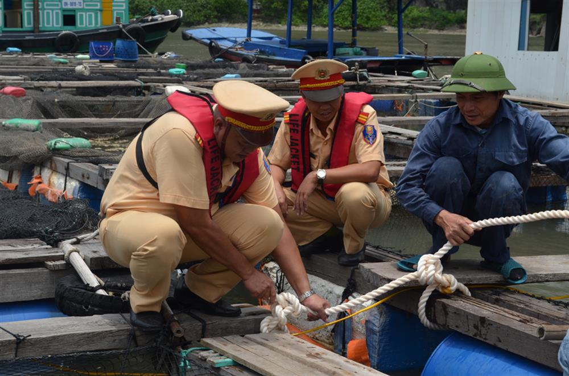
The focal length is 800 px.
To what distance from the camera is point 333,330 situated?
13.8ft

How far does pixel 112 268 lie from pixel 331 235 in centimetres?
120

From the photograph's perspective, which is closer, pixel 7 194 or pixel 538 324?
pixel 538 324

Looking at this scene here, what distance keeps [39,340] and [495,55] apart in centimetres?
1126

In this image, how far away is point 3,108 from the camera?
8375 millimetres

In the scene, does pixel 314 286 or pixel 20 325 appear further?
pixel 314 286

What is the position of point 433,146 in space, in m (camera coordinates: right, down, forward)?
(0.66, -0.18, 3.52)

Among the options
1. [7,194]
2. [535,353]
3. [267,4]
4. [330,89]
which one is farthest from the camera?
[267,4]

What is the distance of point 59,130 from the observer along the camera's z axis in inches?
304

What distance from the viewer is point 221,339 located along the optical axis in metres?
3.27

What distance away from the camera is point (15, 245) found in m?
4.24

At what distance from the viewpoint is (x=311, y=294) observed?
3.35m

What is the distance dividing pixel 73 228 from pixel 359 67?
12.0 meters

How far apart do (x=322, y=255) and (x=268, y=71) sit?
10330mm

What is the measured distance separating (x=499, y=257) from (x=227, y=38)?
17544mm

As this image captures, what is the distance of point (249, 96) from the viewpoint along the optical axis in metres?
3.02

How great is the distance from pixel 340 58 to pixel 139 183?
14228mm

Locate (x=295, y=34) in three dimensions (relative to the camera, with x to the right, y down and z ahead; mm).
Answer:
(642, -9364, 48938)

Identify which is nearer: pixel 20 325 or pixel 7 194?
pixel 20 325

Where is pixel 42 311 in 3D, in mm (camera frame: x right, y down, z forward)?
(-1159, 593, 3854)

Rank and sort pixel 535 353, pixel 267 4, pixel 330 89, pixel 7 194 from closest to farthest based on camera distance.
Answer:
pixel 535 353, pixel 330 89, pixel 7 194, pixel 267 4

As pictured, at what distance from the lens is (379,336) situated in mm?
3701

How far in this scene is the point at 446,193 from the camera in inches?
133
